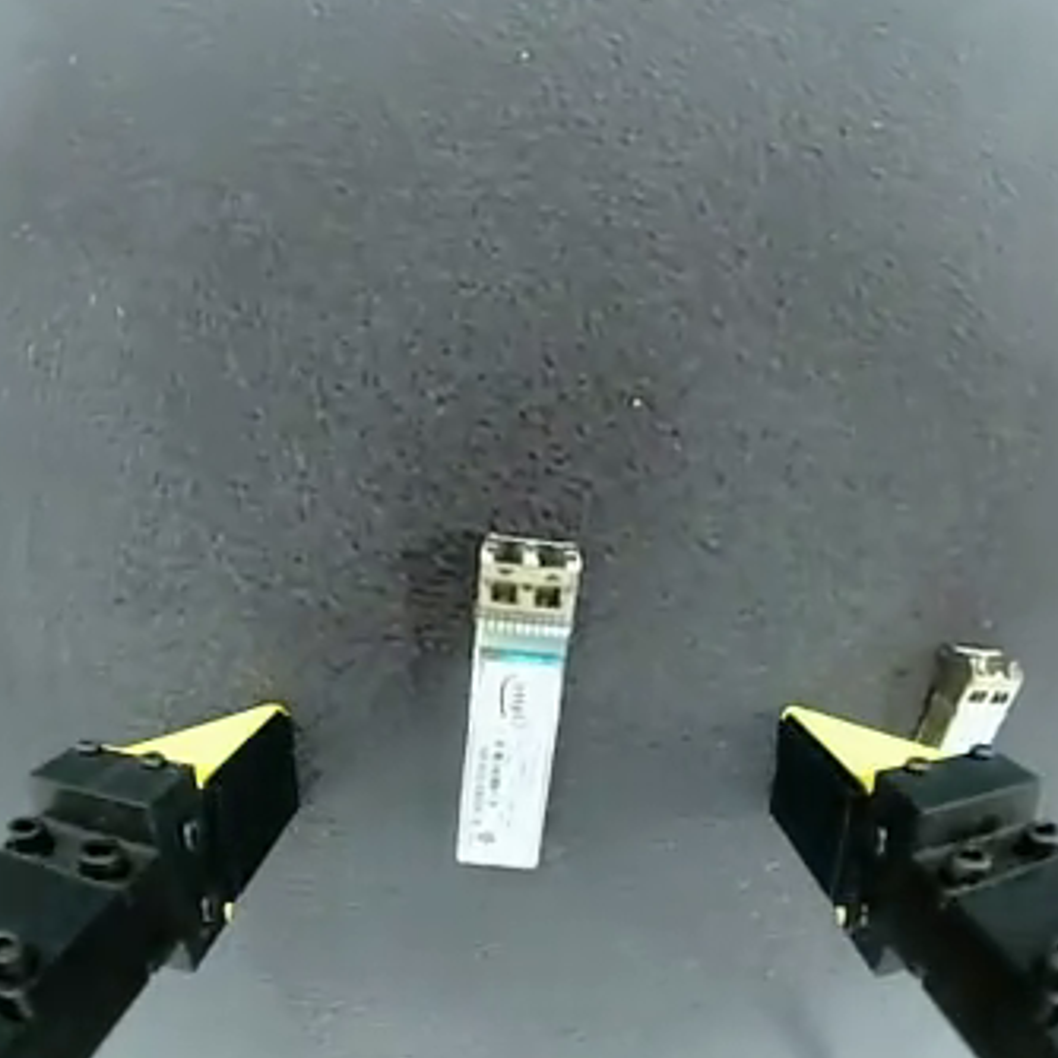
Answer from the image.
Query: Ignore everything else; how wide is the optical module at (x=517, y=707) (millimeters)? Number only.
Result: 13
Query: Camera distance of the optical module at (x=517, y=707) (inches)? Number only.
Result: 3.8
